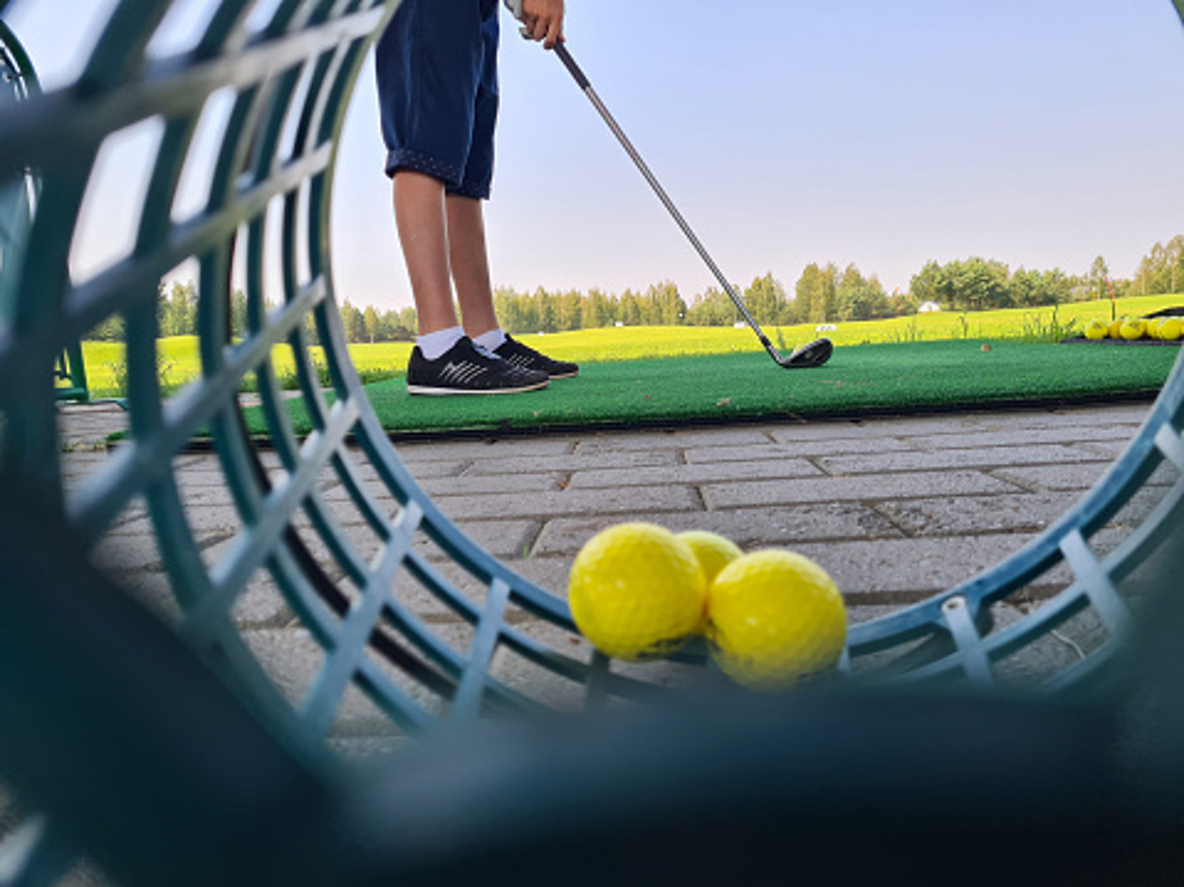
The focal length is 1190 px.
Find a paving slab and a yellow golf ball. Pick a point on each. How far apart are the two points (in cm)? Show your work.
Paving slab: at (854, 487), depth ≈ 69.1 cm
Yellow golf ball: at (774, 621), depth ≈ 41.9 cm
Gap in the image plane ≈ 9.6 cm
Depth gap = 69.1 − 41.9 = 27.2 cm
Total distance = √(gap in the image plane² + depth gap²) = √(9.6² + 27.2²) = 28.8 cm
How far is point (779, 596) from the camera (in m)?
0.422
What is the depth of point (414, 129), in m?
1.019
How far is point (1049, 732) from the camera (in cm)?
36.0
